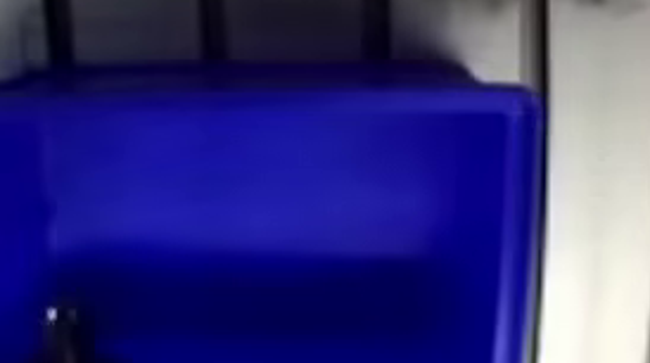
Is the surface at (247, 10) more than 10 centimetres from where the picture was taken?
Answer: yep
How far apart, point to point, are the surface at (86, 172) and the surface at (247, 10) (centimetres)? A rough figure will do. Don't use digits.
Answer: seven centimetres
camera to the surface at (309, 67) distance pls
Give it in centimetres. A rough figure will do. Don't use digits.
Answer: twenty-six centimetres
